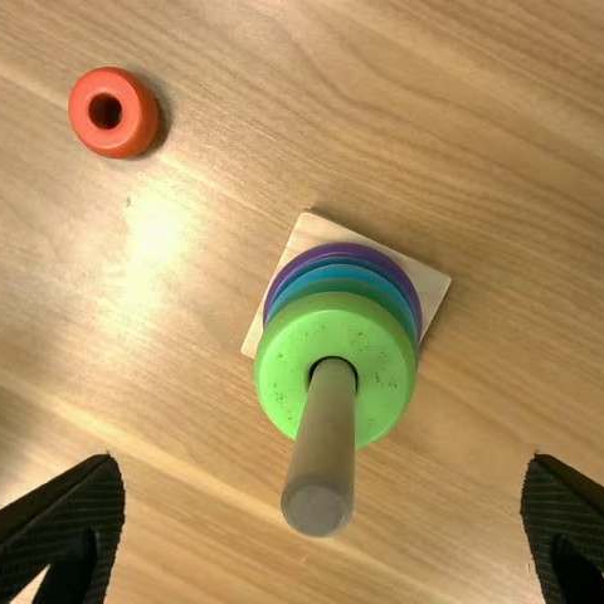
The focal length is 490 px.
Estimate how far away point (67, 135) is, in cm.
26.1
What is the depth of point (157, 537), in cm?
30.9
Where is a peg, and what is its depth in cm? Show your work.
Pixel: (325, 441)
Edges: (295, 440), (355, 455)
Apparent span = sqrt((355 - 295)**2 + (455 - 440)**2) = 62 px
Real span ~ 1.4 cm
Distance from the camera = focal length * real span / apparent span = 490 * 1.4 / 62 = 11.1 cm
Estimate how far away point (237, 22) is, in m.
0.244
